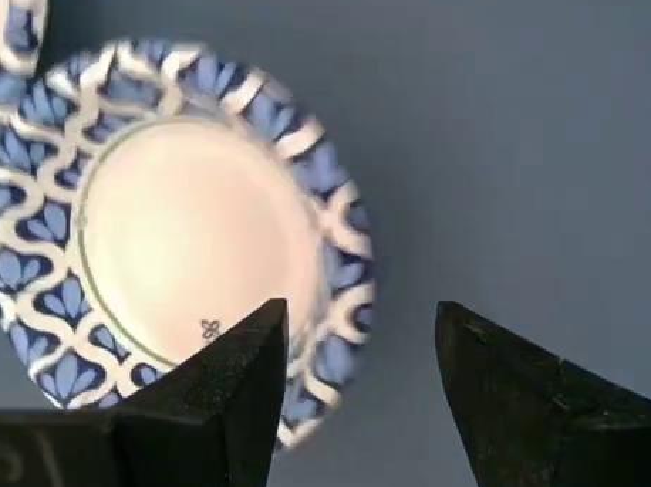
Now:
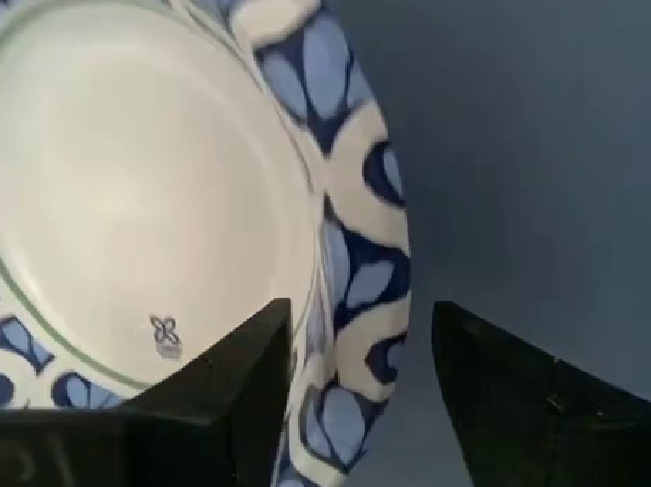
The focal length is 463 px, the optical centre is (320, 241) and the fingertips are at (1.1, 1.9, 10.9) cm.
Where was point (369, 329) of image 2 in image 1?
[350, 300]
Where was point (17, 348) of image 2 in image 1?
[106, 346]
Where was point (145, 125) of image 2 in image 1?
[206, 197]
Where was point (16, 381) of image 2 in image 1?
[107, 368]
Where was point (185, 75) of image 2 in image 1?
[234, 167]
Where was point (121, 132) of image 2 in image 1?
[189, 201]
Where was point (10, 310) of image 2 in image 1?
[100, 320]
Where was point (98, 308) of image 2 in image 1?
[164, 318]
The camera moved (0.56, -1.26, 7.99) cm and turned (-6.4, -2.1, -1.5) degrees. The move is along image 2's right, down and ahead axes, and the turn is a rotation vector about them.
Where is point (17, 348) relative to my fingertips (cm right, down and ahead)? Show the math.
In image 1: (106, 346)
Lens distortion: small
Without the rotation = (106, 346) rotated by (6.4, 2.1, 1.5) degrees = (128, 286)
Shift in x = 128 − 17 = 111 px
Pixels from centre = 128 − 320 = -192 px
Depth = (focal length × move right − pixels from centre × move ahead) / shift = (463 × 0.56 − (-192) × 7.99) / 111 = (259.28 − (-1534.08)) / 111 = 1793.36 / 111 = 16.2 cm
Right of the camera ≈ -10.8 cm
Down from the camera ≈ 3.8 cm
From the fingertips = (right, down, depth) − fingertips = (-10.8, 3.8, 16.2) − (1.1, 1.9, 10.9) = (-11.9, 1.9, 5.3) cm
Would closing now pinch that exact spot? no
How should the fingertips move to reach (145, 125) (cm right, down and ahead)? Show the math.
In image 1: (206, 197)
Lens distortion: small
Without the rotation = (206, 197) rotated by (6.4, 2.1, 1.5) degrees = (224, 142)
Shift in x = 224 − 145 = 79 px
Pixels from centre = 224 − 320 = -96 px
Depth = (focal length × move right − pixels from centre × move ahead) / shift = (463 × 0.56 − (-96) × 7.99) / 79 = (259.28 − (-767.04)) / 79 = 1026.32 / 79 = 13.0 cm
Right of the camera = (x − centre x) × depth / focal length = (145 − 320) × 13.0 / 463 = -4.9 cm
Down from the camera = (y − centre y) × depth / focal length = (125 − 241) × 13.0 / 463 = -3.3 cm
From the fingertips = (right, down, depth) − fingertips = (-4.9, -3.3, 13.0) − (1.1, 1.9, 10.9) = (-6.0, -5.2, 2.1) cm
Would closing now pinch that exact spot? no
